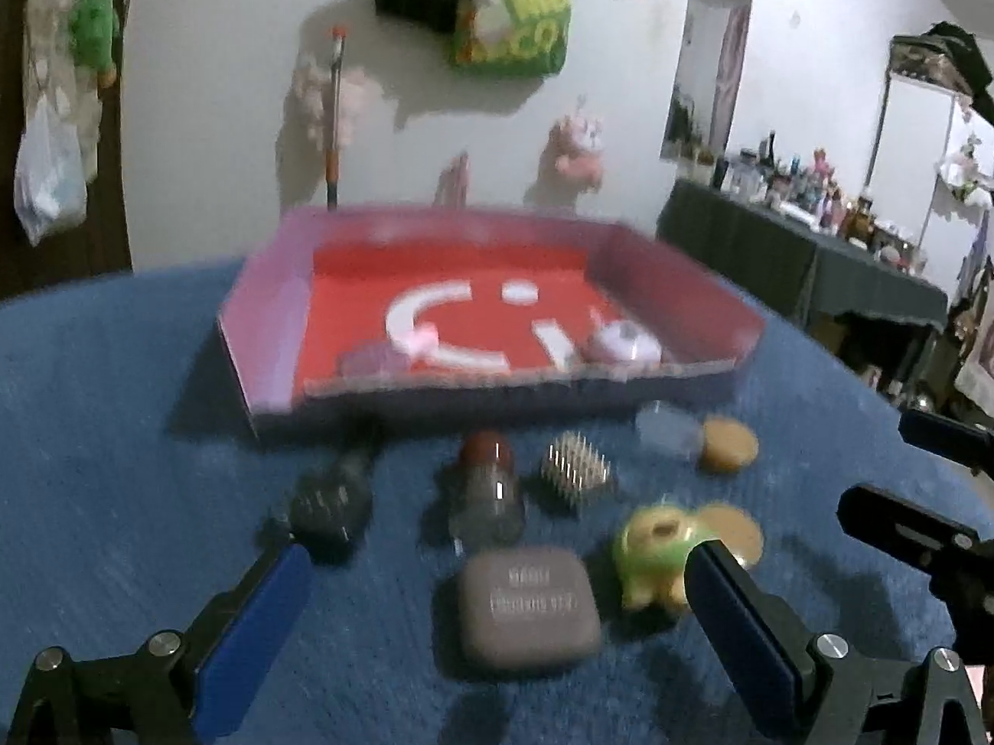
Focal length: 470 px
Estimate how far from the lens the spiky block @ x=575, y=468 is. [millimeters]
~205 mm.

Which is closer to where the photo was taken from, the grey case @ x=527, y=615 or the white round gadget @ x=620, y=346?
The grey case.

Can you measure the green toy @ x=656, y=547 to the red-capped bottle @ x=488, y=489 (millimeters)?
~68 mm.

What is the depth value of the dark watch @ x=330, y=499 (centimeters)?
~17.5 cm.

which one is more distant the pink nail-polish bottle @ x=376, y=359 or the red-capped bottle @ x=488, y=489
The pink nail-polish bottle.

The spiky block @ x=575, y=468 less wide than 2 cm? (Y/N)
N.

